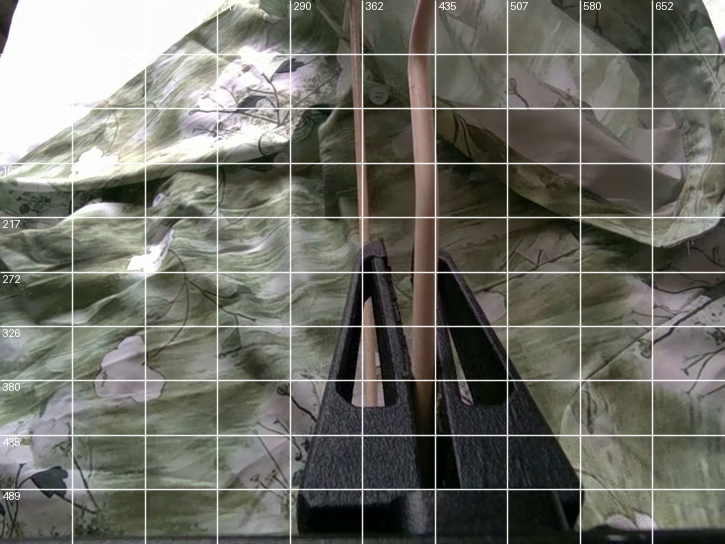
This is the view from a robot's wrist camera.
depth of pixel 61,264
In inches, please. I'd estimate 14.0 inches.
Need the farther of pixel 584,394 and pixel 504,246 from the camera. Pixel 504,246.
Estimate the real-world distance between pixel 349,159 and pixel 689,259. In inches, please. Roughly 8.4 inches in a straight line.
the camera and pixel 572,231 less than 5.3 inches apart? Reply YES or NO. NO.
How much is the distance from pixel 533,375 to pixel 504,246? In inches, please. About 3.1 inches apart.
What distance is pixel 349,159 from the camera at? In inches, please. Around 13.4 inches.
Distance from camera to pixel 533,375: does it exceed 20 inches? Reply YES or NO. NO.
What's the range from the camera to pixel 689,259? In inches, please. I'd estimate 9.8 inches.
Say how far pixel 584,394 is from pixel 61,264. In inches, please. Straight line: 14.0 inches.
